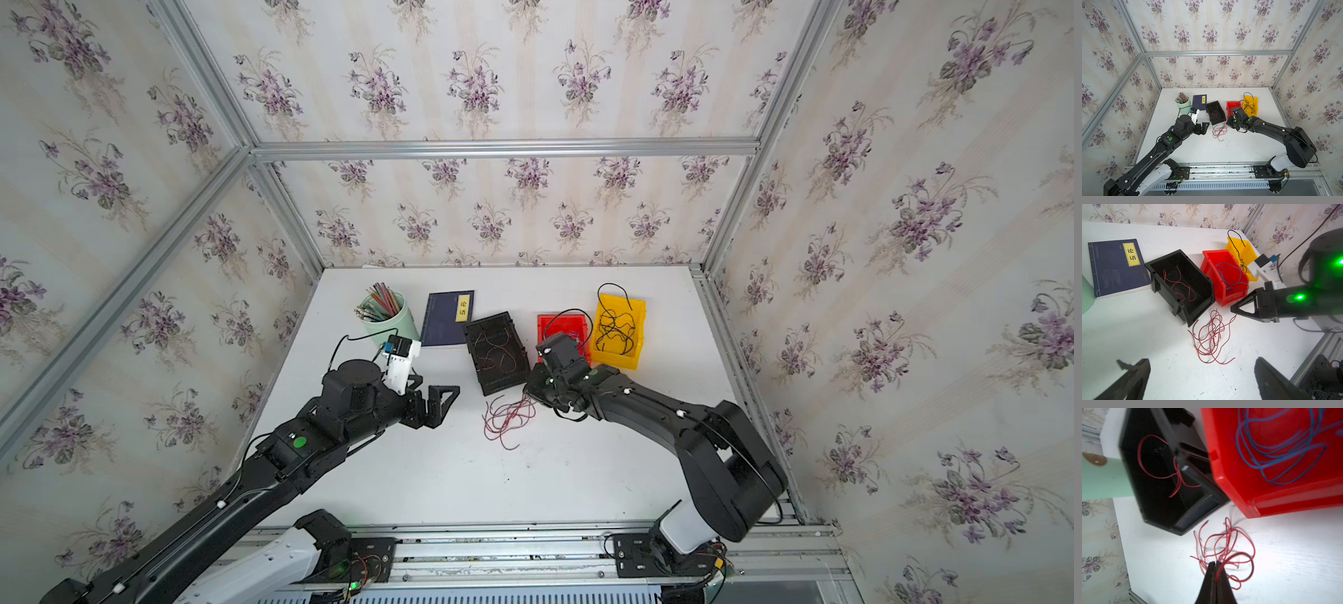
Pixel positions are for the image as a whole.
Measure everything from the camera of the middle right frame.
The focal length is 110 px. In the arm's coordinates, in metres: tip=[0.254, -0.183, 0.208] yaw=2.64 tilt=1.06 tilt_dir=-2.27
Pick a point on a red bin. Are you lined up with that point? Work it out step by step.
Red bin: at (1219, 292)
Spot straight below the gripper: (1174, 370)
Offset right in the image ≈ 0.110 m
Offset up in the image ≈ 0.201 m
Image right, in the arm's axes = (cos(yaw), sin(yaw)) = (cos(2.64), sin(2.64)) = (-0.877, 0.481)
Image up, in the arm's axes = (-sin(yaw), cos(yaw)) = (-0.481, -0.877)
Move = offset right * image right + offset up * image up = 0.110 * (-0.877, 0.481) + 0.201 * (-0.481, -0.877) = (-0.193, -0.123) m
New position = tip + move = (0.254, -0.183) + (-0.193, -0.123) = (0.061, -0.306) m
Distance to move = sqrt((-0.193)^2 + (-0.123)^2) = 0.229 m
Lined up (within 0.02 m)? 0.229 >= 0.02, so no
